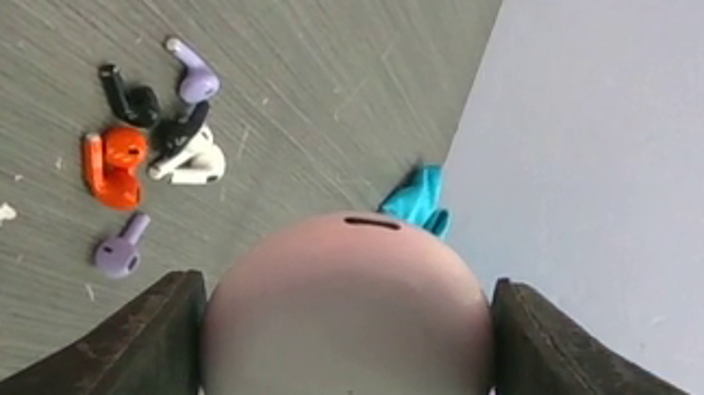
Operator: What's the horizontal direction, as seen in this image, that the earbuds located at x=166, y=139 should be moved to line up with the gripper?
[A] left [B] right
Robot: [B]
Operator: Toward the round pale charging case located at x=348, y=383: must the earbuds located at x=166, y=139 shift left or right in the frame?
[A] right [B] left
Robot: [A]
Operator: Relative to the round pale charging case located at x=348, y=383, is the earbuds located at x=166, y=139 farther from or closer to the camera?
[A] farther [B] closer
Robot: [A]
